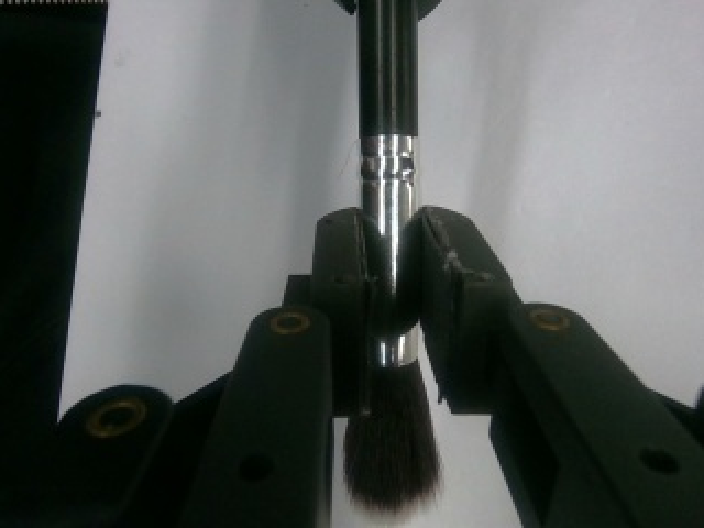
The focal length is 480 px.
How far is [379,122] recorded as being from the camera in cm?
8.7

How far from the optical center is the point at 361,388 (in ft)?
0.256

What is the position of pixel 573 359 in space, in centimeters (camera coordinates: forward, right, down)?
(6.4, 3.0, 1.3)

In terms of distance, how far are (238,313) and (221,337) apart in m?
0.010

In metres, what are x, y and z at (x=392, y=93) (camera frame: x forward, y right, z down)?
(0.086, 0.007, -0.031)

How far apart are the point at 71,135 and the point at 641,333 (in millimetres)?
209

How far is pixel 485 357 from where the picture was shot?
0.077 meters

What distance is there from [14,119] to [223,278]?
0.304ft

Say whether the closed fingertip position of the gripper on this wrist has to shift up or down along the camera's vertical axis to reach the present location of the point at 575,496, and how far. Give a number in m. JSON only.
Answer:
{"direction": "down", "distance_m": 0.017}

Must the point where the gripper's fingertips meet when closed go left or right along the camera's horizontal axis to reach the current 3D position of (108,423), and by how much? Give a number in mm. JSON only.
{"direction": "left", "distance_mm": 39}

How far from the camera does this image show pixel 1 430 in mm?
174

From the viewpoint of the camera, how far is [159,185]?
0.166 meters

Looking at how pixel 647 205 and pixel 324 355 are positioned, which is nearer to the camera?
pixel 324 355

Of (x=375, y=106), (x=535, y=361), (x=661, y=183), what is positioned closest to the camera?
(x=535, y=361)

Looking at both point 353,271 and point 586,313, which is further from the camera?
point 586,313

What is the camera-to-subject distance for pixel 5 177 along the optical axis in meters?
0.168

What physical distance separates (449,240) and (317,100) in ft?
0.325

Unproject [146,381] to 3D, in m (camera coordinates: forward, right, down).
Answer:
(0.166, -0.071, 0.041)

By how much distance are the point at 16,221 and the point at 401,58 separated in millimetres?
154

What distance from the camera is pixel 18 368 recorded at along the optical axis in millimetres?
172

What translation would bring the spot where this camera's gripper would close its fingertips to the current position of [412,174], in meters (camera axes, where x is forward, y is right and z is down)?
(-0.023, 0.002, -0.025)

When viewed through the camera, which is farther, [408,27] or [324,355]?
[408,27]

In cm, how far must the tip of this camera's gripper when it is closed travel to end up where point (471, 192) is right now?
6.8

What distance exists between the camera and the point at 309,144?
0.164 meters

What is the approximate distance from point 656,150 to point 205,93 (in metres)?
0.156

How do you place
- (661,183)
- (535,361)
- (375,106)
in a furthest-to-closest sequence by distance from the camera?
(661,183), (375,106), (535,361)

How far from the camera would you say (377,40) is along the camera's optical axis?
86 millimetres
